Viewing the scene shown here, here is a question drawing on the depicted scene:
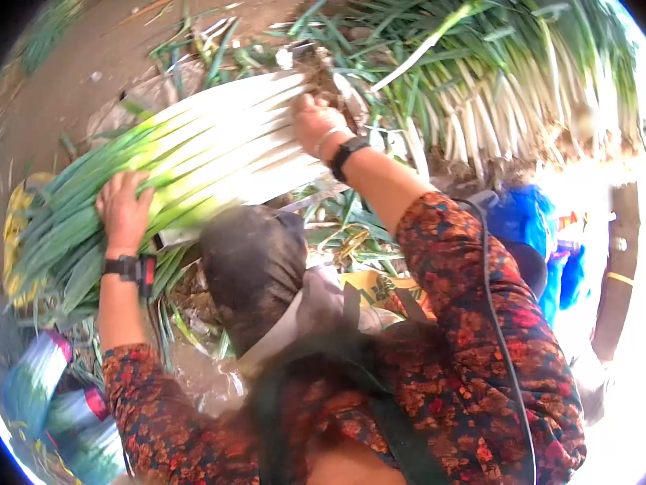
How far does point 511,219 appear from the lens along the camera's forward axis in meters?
0.63

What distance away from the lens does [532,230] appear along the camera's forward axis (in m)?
0.54

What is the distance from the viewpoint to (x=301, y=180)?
459mm

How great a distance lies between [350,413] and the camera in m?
0.16

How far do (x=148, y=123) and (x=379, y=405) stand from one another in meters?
0.56

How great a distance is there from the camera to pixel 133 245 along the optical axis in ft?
0.93

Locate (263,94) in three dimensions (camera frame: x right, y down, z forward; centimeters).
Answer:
(-11.2, -27.5, 39.3)

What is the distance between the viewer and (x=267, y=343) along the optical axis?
0.993 ft

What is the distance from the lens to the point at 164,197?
1.152ft

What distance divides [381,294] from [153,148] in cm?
54.0

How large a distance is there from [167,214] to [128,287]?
0.15 meters

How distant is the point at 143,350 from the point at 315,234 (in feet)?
1.80

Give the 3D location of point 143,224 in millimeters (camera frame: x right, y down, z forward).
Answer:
(-274, -29, 307)

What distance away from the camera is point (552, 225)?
0.59m

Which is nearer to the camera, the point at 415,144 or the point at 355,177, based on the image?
the point at 355,177

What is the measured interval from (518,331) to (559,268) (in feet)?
2.56

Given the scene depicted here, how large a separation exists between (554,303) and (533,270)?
507mm

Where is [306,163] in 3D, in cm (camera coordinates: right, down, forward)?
(-3.1, -14.5, 43.7)

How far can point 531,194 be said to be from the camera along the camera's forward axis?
58.5 cm
